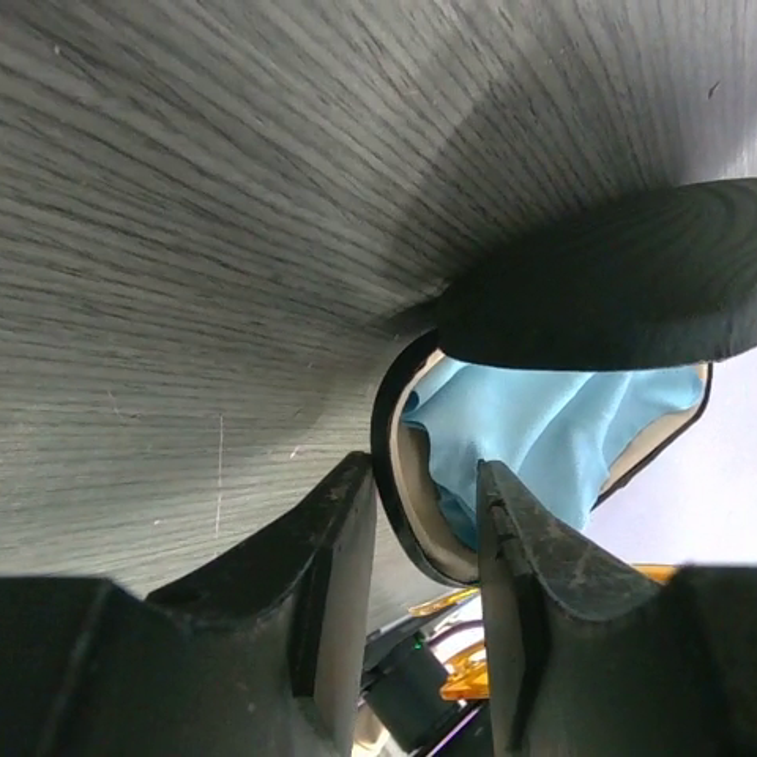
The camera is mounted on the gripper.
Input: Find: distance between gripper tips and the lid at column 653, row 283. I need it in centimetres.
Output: 6.1 cm
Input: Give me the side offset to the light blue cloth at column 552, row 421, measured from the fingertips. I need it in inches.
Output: right: 1.3 in
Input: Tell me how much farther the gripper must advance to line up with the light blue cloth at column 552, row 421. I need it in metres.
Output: 0.022 m
